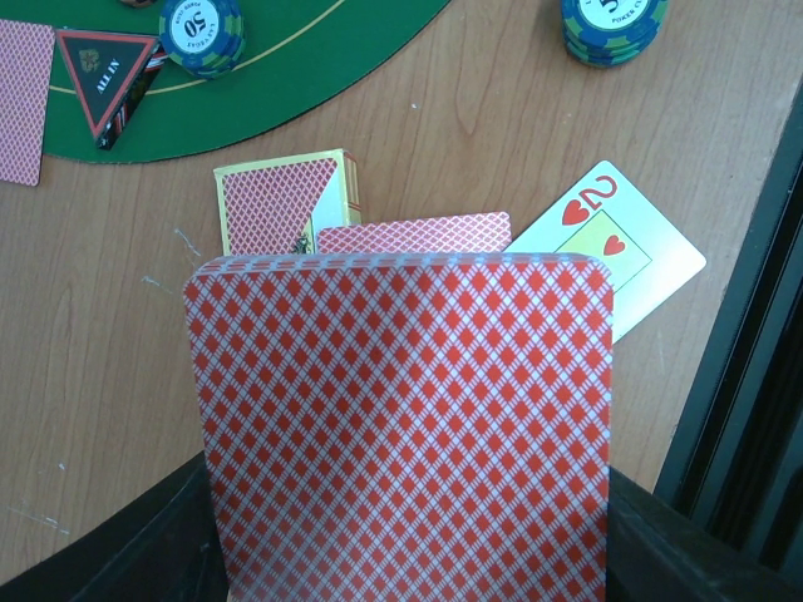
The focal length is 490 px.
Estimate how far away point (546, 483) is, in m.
0.072
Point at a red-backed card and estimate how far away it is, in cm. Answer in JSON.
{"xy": [405, 408], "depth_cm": 7.2}
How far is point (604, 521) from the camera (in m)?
0.071
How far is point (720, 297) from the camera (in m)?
0.209
